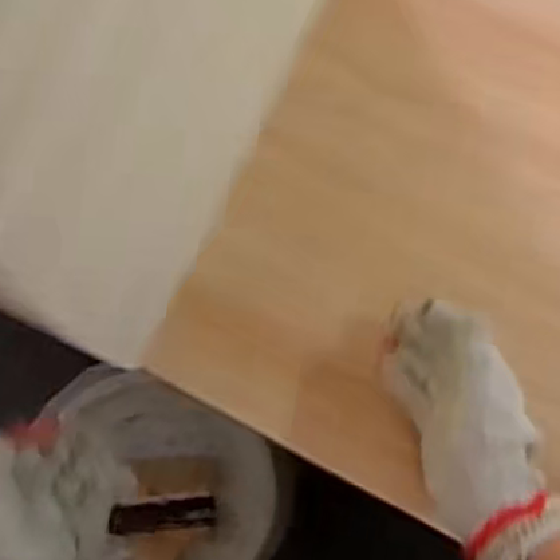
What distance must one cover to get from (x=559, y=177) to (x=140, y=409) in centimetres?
46.5

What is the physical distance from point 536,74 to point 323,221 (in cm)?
22.3

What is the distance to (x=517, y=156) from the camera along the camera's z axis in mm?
688

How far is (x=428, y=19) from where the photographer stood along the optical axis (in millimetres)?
693

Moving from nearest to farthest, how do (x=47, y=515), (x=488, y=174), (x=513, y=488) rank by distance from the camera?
(x=513, y=488) → (x=47, y=515) → (x=488, y=174)

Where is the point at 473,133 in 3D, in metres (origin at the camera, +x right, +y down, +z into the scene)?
(0.144, -0.109, 0.692)

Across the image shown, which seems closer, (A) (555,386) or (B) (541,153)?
(A) (555,386)

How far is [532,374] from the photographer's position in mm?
622

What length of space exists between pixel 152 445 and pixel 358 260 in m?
0.40

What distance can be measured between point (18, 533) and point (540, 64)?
19.71 inches

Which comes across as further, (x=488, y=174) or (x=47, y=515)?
(x=488, y=174)

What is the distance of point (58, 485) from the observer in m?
0.62

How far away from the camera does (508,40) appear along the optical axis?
0.70 metres

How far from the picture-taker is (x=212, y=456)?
3.026 feet

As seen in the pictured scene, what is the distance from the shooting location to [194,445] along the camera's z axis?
923mm

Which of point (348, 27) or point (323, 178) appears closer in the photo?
point (323, 178)

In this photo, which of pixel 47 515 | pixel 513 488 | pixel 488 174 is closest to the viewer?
pixel 513 488

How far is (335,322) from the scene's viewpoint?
2.001 ft

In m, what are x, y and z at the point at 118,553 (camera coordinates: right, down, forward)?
(-0.167, 0.283, 0.937)

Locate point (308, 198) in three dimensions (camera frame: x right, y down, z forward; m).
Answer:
(0.019, -0.053, 0.603)

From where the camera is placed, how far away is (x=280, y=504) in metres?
0.92

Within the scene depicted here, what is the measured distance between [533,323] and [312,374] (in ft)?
0.51

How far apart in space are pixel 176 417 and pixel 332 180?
395 mm
